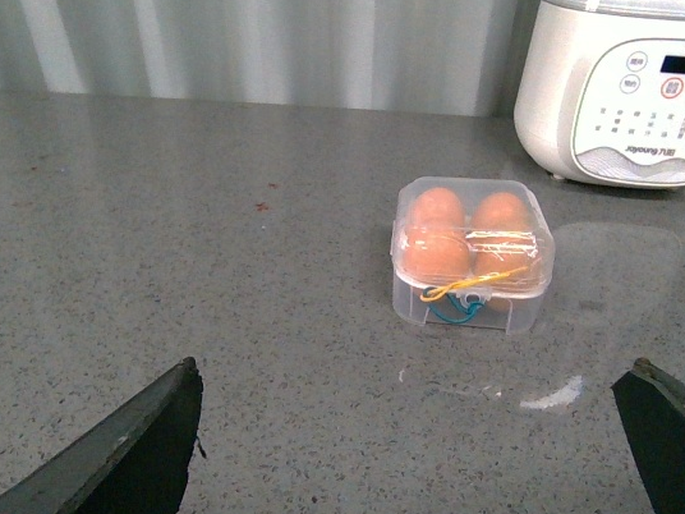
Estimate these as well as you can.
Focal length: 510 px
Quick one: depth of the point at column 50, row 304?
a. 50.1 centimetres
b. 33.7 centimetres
b
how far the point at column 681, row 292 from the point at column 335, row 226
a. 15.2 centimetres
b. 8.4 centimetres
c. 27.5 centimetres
c
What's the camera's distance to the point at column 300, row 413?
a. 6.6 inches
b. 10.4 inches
b
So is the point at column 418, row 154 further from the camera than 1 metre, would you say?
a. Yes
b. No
b
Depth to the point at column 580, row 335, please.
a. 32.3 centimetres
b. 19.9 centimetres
a
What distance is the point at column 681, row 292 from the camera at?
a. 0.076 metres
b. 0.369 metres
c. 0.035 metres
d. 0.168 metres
b
